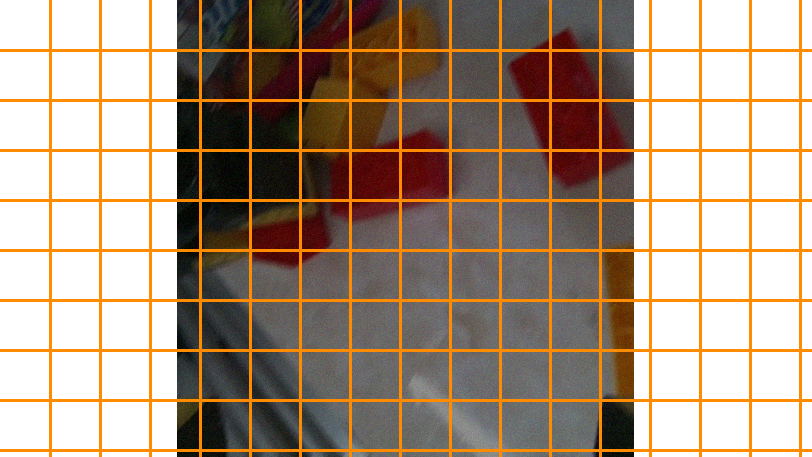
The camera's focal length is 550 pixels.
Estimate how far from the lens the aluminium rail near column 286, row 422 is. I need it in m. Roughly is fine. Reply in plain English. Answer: Looks like 0.32 meters.
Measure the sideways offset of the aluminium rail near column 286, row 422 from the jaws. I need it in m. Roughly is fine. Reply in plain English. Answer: 0.07 meters to the left, approximately.
